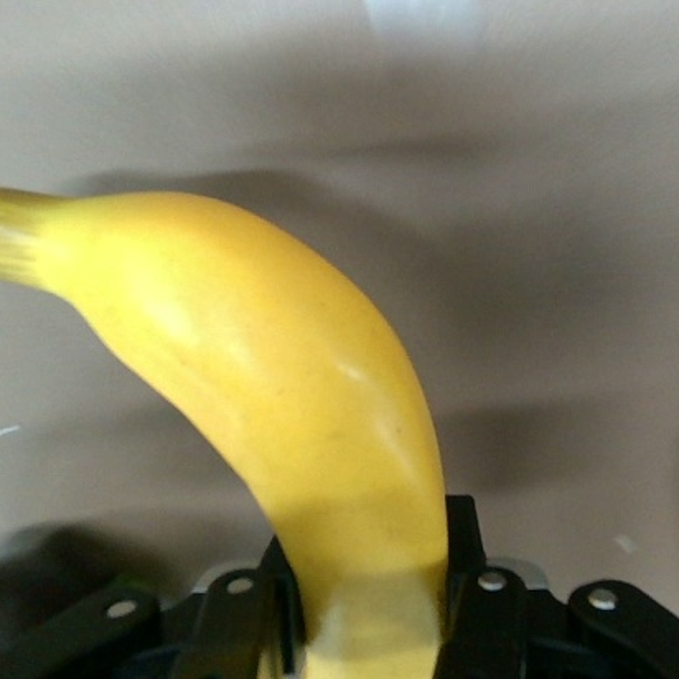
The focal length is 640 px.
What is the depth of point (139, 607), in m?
0.109
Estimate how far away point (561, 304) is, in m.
0.167
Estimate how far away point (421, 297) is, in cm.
16.4
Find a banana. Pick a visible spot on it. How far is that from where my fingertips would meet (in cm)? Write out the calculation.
Where the fingertips would meet: at (383, 532), depth ≈ 16.4 cm
Banana: at (226, 312), depth ≈ 10.1 cm
Forward = object depth - fingertip depth = 10.1 - 16.4 = -6.3 cm
Right of the fingertips ≈ -2.1 cm
Down from the fingertips ≈ -5.9 cm
Straight-line distance = sqrt(forward^2 + right^2 + down^2) = sqrt((-6.3)^2 + (-2.1)^2 + (-5.9)^2) = 8.9 cm
